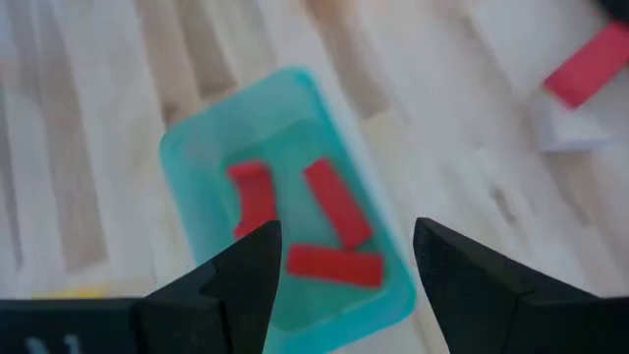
Judging by the camera image, is 'the gripper is not to the right of the red bar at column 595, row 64' true or false?
true
To make the red block at column 346, row 266's bounding box enclose the red bar as well, do you extend it on the right or left side?
right
If this picture were rotated 90 degrees counterclockwise, which of the red bar or the red block at column 346, row 266 would be further left?
the red bar
